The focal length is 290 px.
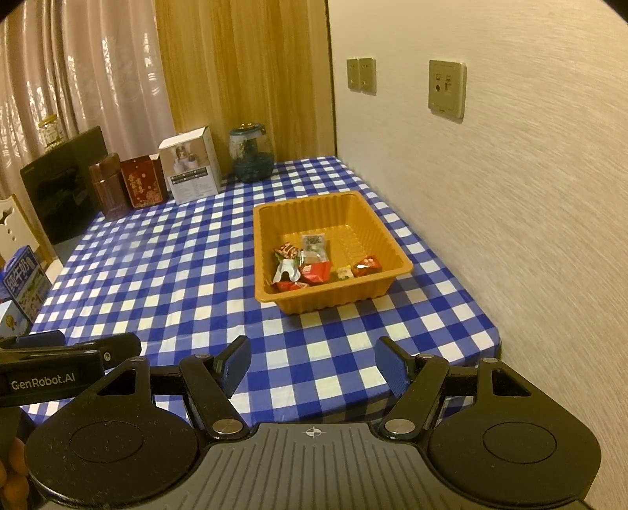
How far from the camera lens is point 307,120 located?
0.85 m

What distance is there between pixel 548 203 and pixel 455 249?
8.10 inches

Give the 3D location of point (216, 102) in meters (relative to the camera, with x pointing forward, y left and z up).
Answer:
(0.737, 0.283, 0.502)

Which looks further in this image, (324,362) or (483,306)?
(483,306)

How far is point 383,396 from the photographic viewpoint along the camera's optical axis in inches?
12.46

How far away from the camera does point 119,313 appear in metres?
0.45

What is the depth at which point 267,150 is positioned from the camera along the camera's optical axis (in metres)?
0.78

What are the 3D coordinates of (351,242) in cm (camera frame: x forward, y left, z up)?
(54.7, -7.2, 5.4)

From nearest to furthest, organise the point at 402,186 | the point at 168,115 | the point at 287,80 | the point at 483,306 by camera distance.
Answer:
1. the point at 483,306
2. the point at 402,186
3. the point at 287,80
4. the point at 168,115

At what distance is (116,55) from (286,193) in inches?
58.08

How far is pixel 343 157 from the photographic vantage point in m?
0.89

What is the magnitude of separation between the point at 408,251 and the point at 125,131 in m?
1.71

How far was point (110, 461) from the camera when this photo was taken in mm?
38

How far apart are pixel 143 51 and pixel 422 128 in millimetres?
1623

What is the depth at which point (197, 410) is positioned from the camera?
0.203 feet

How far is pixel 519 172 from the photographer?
26.5 centimetres

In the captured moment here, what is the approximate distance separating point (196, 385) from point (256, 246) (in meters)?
0.39

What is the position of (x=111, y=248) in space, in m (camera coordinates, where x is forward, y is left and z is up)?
(0.625, 0.515, 0.058)

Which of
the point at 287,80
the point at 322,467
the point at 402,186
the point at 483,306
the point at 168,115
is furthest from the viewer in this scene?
the point at 168,115

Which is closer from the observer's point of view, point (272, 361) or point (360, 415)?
point (360, 415)

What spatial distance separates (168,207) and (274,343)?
59.8 cm

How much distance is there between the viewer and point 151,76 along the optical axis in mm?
1194
